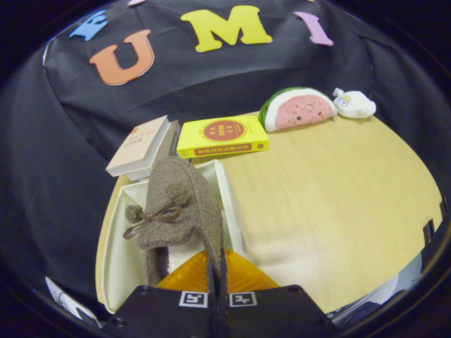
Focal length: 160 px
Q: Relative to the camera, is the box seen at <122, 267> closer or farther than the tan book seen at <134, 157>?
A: closer
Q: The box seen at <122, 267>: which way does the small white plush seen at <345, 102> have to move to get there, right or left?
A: left
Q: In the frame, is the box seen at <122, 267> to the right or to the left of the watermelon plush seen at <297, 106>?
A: left
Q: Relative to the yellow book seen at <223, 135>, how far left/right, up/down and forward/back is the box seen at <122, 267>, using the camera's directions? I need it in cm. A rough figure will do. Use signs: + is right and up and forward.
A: [-15, -30, -29]
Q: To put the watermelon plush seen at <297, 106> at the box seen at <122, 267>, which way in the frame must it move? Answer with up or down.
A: down
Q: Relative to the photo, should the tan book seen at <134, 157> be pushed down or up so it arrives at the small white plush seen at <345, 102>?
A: up
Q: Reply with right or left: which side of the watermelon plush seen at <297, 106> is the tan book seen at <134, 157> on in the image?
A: left
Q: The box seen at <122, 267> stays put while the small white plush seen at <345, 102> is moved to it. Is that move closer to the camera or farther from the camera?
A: closer
